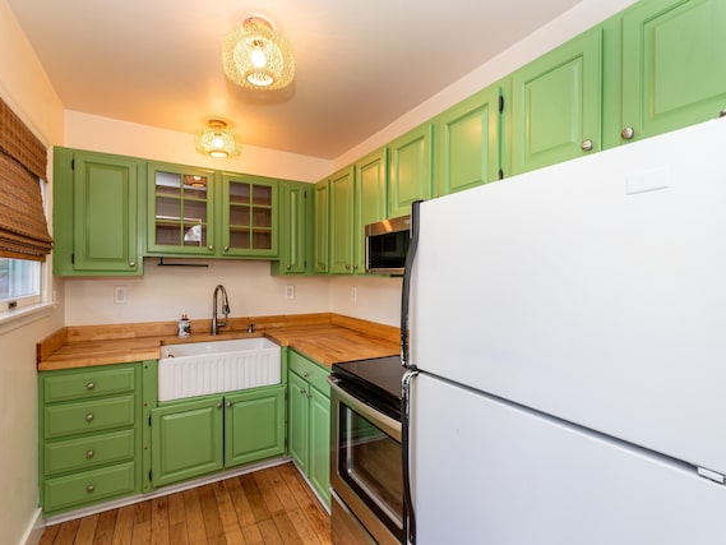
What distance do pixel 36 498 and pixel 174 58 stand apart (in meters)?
2.31

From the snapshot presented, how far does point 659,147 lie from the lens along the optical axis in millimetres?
564

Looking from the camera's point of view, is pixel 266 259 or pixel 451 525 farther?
pixel 266 259

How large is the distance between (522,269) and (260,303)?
256 centimetres

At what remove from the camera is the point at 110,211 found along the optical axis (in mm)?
2205

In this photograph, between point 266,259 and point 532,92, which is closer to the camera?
point 532,92

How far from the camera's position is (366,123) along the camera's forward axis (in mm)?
2516

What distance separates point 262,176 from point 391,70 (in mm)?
1315

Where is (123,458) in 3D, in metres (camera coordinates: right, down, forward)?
(-1.36, 1.06, 1.99)

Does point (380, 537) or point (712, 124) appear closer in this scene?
point (712, 124)

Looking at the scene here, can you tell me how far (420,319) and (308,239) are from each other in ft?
6.47

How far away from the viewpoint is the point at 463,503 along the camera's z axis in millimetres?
883

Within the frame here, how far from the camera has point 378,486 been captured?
1.41 metres

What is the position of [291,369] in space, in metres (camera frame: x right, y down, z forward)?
(-0.49, 0.66, 2.39)

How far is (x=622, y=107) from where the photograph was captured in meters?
1.04

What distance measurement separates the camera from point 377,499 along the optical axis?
140 cm

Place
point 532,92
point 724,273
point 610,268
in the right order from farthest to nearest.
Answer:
point 532,92
point 610,268
point 724,273

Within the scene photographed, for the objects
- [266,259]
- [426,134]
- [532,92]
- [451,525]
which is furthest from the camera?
[266,259]

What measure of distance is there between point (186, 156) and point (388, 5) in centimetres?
193

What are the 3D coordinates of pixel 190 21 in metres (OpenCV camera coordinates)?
(-0.73, -1.07, 1.49)

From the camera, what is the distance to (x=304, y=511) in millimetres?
1983

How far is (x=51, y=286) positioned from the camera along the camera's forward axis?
2.01m

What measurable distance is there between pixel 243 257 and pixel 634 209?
247cm
